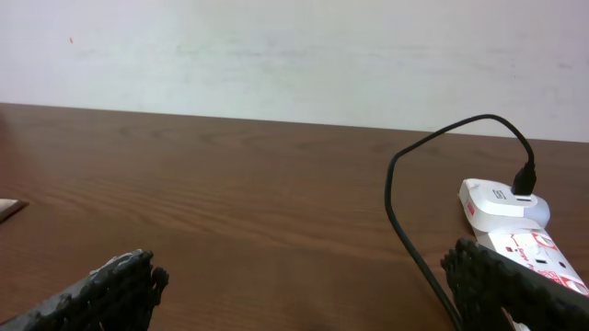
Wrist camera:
the spot at column 433, row 103 camera range	555 millimeters.
front-most of the spot at column 86, row 149, the spot at column 204, row 212	The spot at column 204, row 212.
the spot at column 275, row 59 camera depth	569 millimeters.
